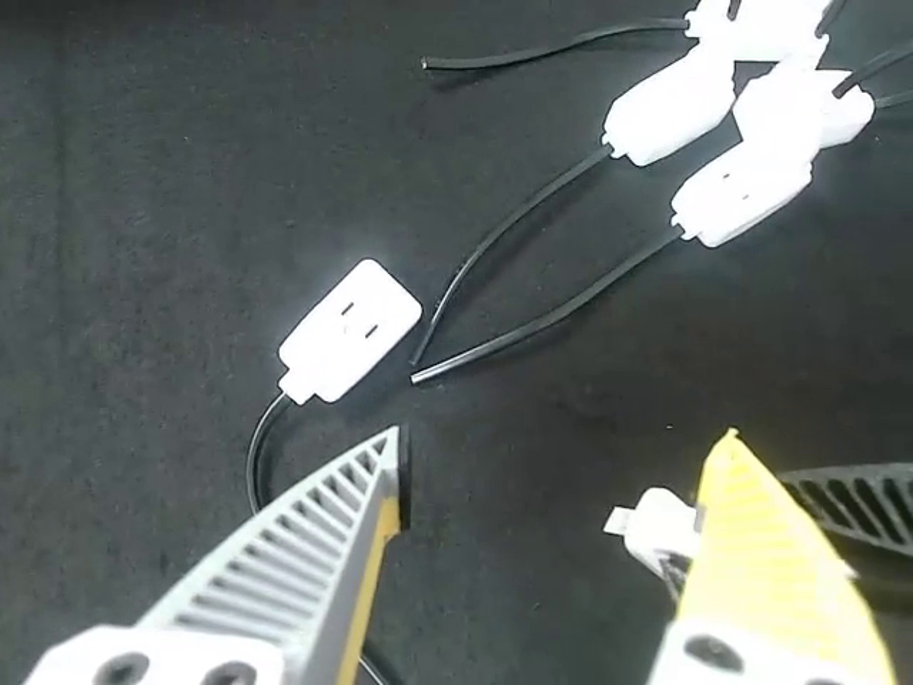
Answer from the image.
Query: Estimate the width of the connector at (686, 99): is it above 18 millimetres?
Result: Yes
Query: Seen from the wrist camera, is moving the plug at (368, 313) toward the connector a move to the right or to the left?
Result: Right
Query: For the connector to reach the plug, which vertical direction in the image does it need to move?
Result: Down
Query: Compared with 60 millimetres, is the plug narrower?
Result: Yes
